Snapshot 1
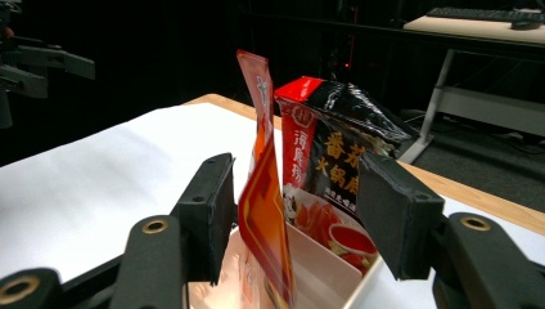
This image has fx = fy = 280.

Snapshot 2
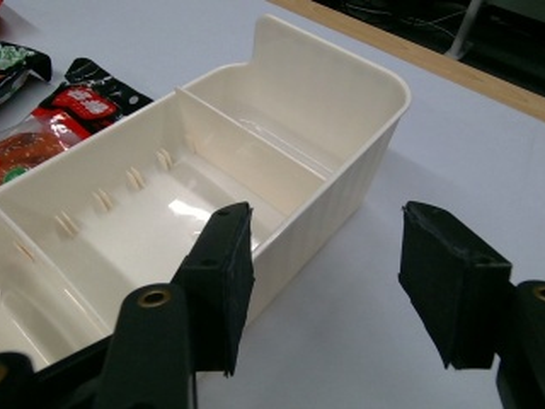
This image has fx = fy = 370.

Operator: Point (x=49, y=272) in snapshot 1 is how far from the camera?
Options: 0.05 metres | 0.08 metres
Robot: 0.05 metres
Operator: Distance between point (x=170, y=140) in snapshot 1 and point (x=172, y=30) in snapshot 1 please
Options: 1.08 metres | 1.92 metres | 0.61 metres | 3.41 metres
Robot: 1.08 metres
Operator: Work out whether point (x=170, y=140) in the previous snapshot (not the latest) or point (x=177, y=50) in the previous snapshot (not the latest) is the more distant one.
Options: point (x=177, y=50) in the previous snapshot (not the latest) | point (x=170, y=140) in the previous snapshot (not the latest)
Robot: point (x=177, y=50) in the previous snapshot (not the latest)
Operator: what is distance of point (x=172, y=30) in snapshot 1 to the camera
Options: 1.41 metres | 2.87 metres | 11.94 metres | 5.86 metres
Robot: 1.41 metres
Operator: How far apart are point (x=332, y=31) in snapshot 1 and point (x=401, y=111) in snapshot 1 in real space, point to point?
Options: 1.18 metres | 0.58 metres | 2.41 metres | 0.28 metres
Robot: 1.18 metres
